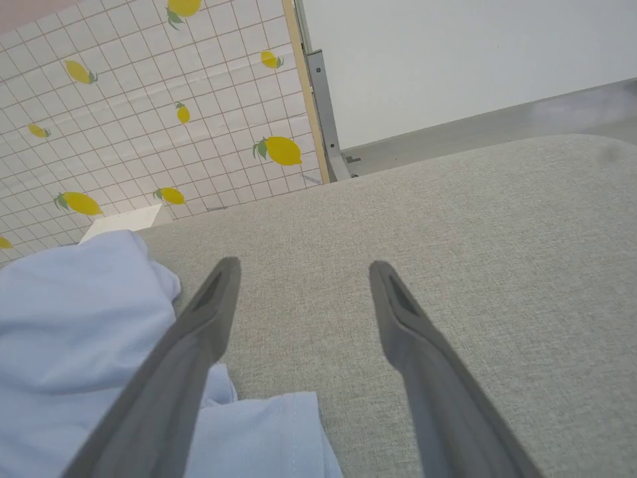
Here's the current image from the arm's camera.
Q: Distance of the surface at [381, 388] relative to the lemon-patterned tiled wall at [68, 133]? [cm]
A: 92.2
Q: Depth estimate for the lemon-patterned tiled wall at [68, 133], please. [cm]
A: 74.2
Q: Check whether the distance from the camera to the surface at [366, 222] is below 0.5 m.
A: yes
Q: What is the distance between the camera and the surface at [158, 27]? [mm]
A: 635
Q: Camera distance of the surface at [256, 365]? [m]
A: 0.203
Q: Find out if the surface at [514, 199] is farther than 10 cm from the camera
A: yes
